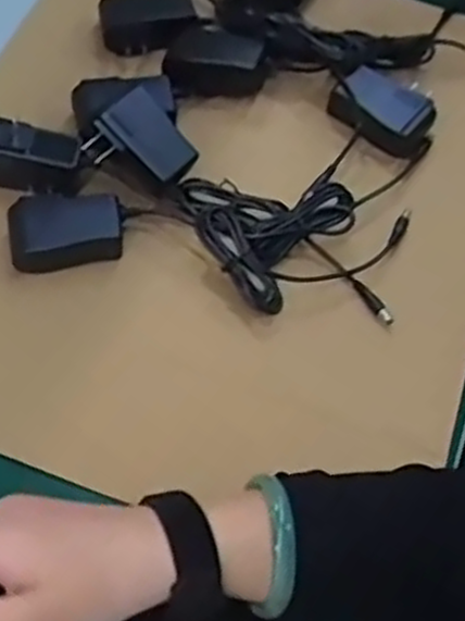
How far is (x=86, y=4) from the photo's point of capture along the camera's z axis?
67.7cm

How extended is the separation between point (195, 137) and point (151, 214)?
0.10 m

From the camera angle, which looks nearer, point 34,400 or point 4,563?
point 4,563

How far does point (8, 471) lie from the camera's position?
0.49m

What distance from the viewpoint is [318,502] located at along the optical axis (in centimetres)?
43.9

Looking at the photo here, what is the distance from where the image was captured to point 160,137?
1.853ft

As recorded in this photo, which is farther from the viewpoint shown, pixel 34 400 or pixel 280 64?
pixel 280 64

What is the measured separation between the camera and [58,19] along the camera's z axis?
2.194 ft

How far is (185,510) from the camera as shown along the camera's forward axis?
0.42 m

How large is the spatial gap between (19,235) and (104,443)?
144mm

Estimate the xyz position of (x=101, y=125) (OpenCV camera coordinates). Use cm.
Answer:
(-8.7, -12.3, 56.1)

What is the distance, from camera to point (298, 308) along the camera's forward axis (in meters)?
0.56

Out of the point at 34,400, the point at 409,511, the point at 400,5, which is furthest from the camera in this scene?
the point at 400,5

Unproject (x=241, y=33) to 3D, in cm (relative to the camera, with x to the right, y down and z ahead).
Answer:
(0.7, -21.2, 65.2)

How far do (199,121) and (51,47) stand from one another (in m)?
0.13

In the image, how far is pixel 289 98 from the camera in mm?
675

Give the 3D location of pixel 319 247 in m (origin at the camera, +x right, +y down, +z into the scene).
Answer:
(0.059, -0.043, 0.581)

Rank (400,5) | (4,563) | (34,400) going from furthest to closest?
(400,5)
(34,400)
(4,563)

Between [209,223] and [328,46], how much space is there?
0.610 ft

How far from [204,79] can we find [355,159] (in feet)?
0.41

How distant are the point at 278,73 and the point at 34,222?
0.24 meters

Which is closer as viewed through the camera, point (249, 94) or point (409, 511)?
point (409, 511)

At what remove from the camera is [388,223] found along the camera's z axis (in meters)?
0.60
